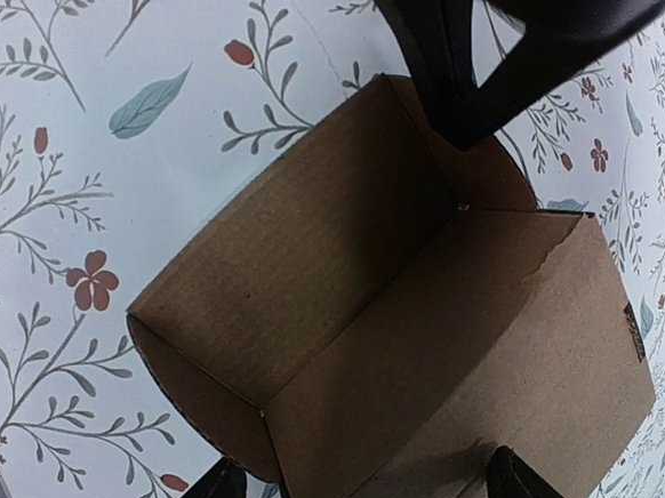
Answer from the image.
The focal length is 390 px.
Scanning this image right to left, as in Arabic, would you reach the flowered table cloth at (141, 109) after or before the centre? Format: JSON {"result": "after"}
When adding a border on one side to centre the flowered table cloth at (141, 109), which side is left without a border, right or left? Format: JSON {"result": "right"}
